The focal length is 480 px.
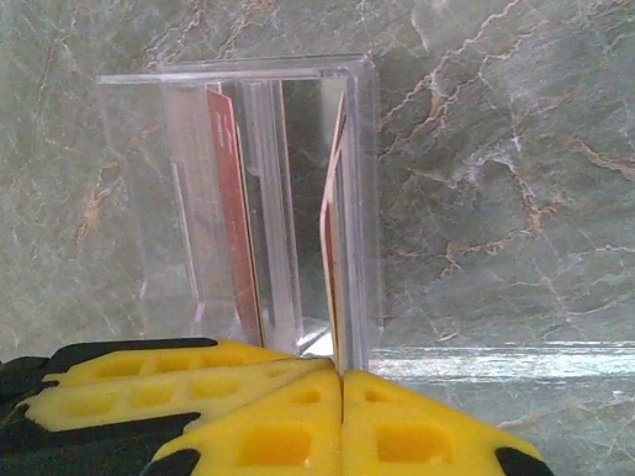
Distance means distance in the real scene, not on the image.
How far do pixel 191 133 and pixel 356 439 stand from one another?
0.169 m

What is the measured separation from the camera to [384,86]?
0.157 meters

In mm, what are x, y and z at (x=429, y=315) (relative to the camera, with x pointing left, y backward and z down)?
(-42, -179, 29)

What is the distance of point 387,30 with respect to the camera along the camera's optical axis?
150 mm

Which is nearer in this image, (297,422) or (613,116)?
(297,422)

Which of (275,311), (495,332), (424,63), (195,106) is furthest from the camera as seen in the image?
(275,311)

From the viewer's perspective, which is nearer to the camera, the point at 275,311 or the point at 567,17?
the point at 567,17

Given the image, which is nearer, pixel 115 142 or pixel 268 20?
pixel 268 20

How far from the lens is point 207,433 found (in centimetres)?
7.0

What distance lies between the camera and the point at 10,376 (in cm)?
11.2

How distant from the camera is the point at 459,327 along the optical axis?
17.5 cm

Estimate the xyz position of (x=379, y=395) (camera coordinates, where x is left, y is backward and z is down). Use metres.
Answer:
(-0.010, -0.082, 0.026)

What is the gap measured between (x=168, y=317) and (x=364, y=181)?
141 mm

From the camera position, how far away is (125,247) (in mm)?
256

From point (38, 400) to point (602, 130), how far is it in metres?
0.152

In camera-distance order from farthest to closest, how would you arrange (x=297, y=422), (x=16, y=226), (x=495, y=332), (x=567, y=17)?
1. (x=16, y=226)
2. (x=495, y=332)
3. (x=567, y=17)
4. (x=297, y=422)

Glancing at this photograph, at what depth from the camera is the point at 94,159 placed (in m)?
0.244

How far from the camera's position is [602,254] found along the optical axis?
0.464ft

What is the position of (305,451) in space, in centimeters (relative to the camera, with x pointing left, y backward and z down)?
(0.2, -7.4, 3.2)

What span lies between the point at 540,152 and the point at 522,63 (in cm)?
2.7

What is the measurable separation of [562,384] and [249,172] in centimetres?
14.2

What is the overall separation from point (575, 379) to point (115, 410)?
142mm

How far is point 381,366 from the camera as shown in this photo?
0.199m
